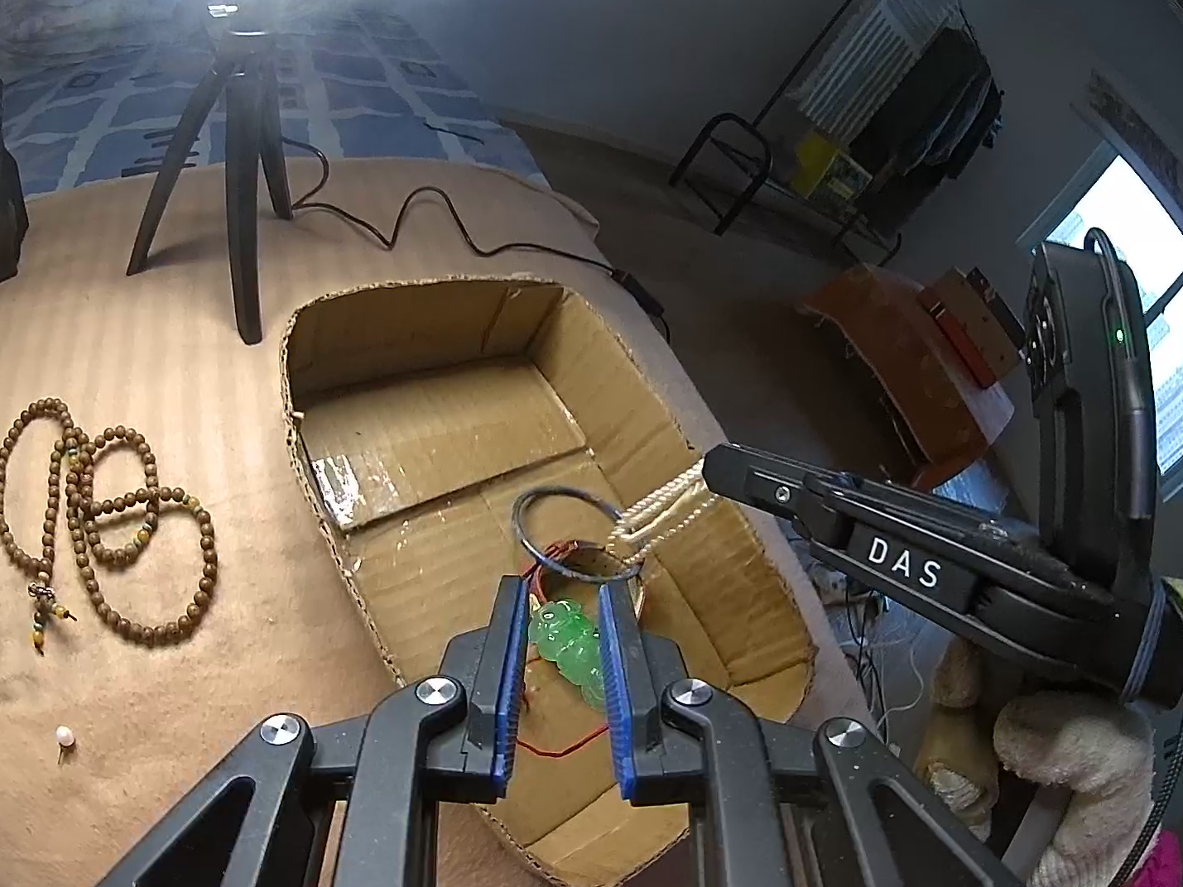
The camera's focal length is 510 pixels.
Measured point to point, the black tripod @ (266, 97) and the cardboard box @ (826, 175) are 2067 millimetres apart.
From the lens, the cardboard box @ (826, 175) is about 1577 millimetres away.
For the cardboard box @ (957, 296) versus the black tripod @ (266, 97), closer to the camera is the black tripod.
